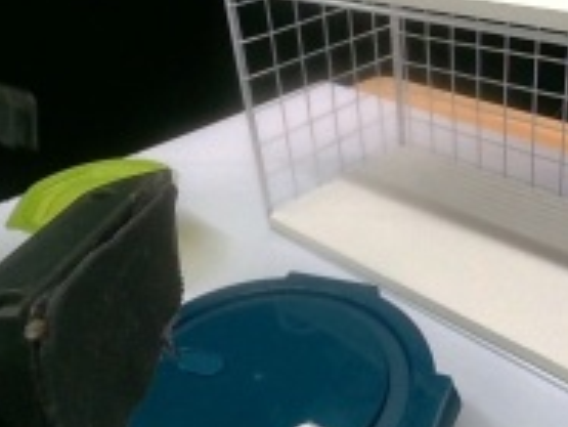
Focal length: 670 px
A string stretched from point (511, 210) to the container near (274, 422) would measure 0.28 m.
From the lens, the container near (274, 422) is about 0.26 m away.
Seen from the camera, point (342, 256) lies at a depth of 0.46 m.
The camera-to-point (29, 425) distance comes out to 0.07 m.
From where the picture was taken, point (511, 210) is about 0.47 m away.
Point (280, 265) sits 0.48 m from the camera.
